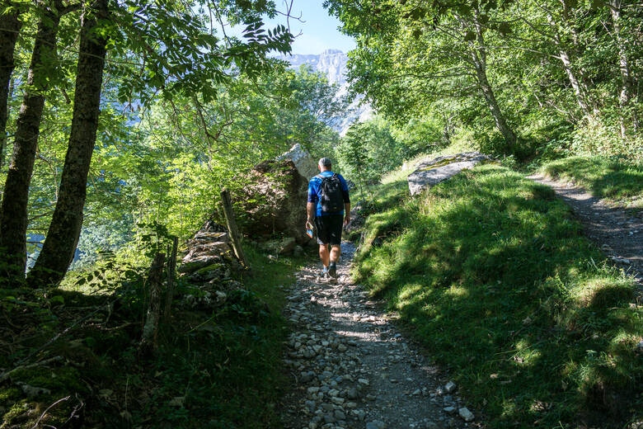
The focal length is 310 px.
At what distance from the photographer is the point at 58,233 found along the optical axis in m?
4.06

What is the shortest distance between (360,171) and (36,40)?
1118 cm

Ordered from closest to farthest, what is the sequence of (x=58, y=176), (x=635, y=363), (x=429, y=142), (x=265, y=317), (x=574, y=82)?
(x=635, y=363), (x=265, y=317), (x=58, y=176), (x=574, y=82), (x=429, y=142)

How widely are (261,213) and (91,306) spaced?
7.35 metres

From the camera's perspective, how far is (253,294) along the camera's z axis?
200 inches

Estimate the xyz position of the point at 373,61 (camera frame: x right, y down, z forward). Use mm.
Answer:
(2387, -7083, 14445)

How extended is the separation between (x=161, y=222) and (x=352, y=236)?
6333 mm

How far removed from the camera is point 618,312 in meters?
3.54

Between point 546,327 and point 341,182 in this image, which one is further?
point 341,182

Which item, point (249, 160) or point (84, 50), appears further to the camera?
point (249, 160)

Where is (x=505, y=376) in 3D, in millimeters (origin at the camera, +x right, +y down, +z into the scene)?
(2098, 1844, 3551)

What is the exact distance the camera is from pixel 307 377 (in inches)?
158

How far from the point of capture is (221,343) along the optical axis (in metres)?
3.78

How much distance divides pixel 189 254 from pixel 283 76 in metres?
4.30

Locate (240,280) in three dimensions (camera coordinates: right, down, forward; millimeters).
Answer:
(-1628, 1331, 6254)

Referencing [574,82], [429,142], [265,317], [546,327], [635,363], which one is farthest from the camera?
[429,142]

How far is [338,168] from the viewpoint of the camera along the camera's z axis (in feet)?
195

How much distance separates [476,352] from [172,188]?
354 inches

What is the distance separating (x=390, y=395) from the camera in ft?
12.4

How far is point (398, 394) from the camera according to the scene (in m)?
3.80

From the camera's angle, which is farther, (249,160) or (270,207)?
(270,207)

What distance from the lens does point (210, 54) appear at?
3939 mm

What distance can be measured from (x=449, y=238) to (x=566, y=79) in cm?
1364
